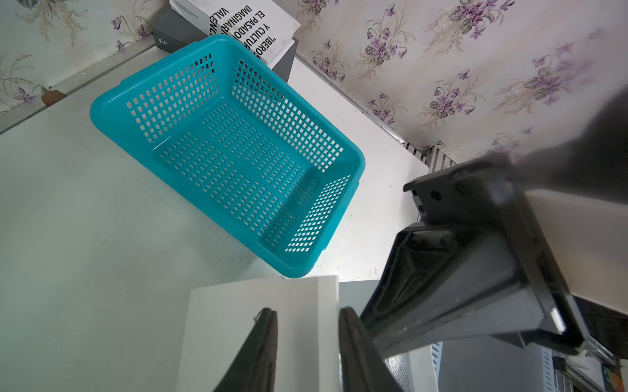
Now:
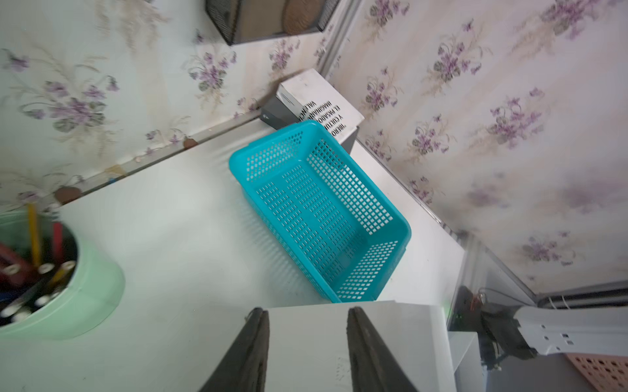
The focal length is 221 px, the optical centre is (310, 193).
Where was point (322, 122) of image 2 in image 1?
[240, 38]
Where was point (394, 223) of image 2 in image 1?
[346, 155]
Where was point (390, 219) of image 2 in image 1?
[340, 150]
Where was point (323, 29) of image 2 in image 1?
out of view
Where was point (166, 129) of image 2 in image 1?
[1, 81]
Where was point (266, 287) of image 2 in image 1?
[201, 260]
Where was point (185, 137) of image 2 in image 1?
[44, 90]
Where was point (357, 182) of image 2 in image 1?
[297, 113]
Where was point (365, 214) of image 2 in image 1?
[313, 150]
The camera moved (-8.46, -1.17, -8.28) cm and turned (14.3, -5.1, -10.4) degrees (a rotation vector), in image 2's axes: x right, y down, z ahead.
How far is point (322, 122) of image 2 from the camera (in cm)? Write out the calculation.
Same point in image 1: (240, 38)
Lens distortion: small, but non-square pixels can throw off triangulation
Estimated depth ~ 59.6 cm
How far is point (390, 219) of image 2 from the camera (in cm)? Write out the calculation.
Same point in image 1: (340, 150)
Lens distortion: small
Without the rotation = (340, 150) rotated by (-14.3, 5.1, 10.4) degrees = (362, 213)
Parallax in x = 362 - 390 = -28 px
Pixels from centre = 362 - 310 = 52 px
Depth = (focal length * move right - pixels from centre * move ahead) / parallax = (221 * (-8.46) - 52 * (-8.28)) / (-28) = (-1869.66 - (-430.56)) / (-28) = -1439.1 / (-28) = 51.4 cm
